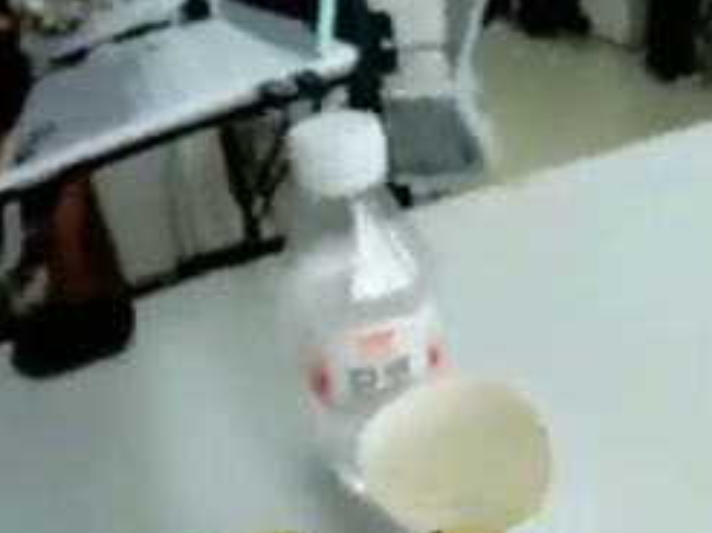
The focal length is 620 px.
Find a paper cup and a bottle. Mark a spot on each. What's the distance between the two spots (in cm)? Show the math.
Paper cup: at (452, 456), depth ≈ 20.3 cm
Bottle: at (363, 291), depth ≈ 21.2 cm
Gap across the image ≈ 6.5 cm
Depth gap = 21.2 − 20.3 = 0.9 cm
Straight-line distance = √(gap across the image² + depth gap²) = √(6.5² + 0.9²) = 6.6 cm
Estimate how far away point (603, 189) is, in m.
0.508
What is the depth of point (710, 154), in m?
0.538
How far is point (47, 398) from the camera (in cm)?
37.0
